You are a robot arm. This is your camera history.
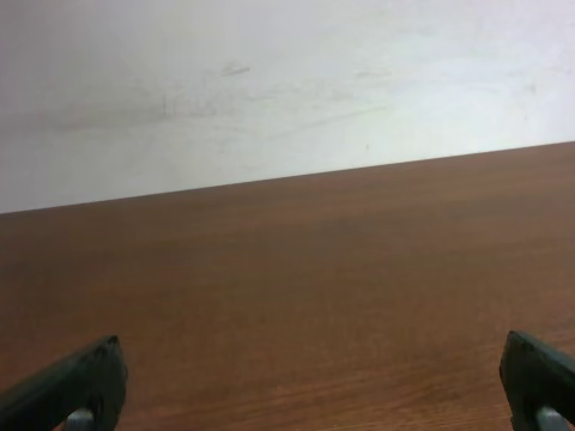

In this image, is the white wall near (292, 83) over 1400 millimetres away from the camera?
No.
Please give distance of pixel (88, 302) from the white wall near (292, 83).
384 millimetres.
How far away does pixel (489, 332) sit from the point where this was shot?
306 millimetres.
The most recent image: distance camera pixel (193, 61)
549 millimetres.
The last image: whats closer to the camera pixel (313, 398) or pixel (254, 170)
Pixel (313, 398).
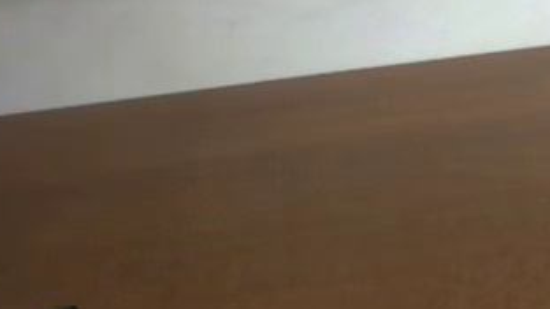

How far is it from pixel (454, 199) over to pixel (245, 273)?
154 millimetres.
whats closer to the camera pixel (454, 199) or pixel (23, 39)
Pixel (454, 199).
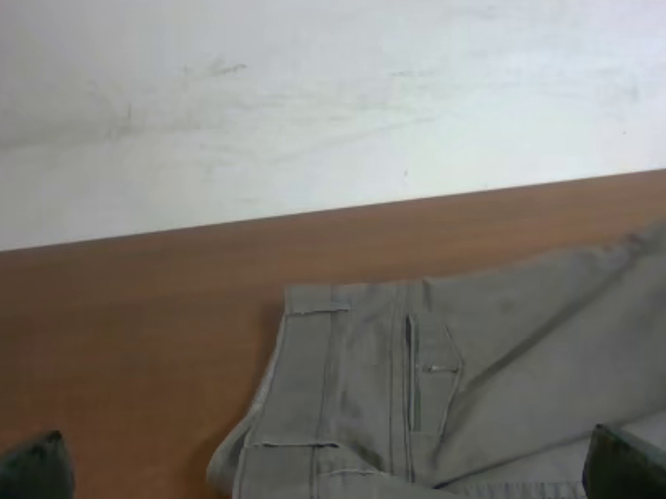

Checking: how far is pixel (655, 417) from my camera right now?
313 millimetres.
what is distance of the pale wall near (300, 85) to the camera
570 millimetres.
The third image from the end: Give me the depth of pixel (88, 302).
411 millimetres.
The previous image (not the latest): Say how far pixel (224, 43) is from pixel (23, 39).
201 millimetres.
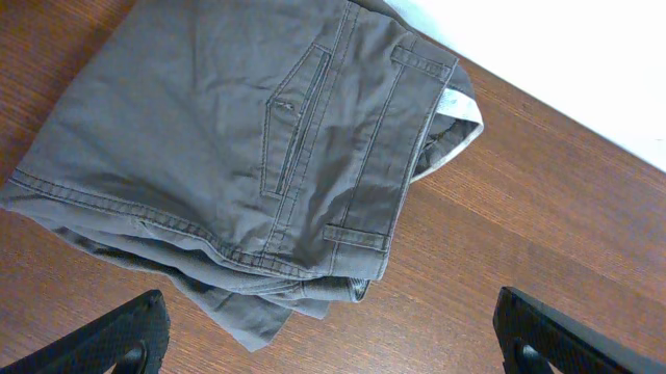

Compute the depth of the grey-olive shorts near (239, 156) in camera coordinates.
252 millimetres.
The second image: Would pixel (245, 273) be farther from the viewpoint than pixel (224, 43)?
No.
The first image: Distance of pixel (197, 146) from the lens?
605 millimetres.
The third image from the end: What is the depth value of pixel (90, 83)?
646 millimetres.
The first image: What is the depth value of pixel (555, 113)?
594 millimetres.
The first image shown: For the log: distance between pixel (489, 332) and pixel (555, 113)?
473 millimetres.
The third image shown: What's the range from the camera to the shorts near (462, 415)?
330 millimetres.
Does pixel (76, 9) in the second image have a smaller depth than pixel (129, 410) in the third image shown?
No.
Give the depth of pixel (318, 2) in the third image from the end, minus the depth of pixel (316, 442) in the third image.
268 millimetres.
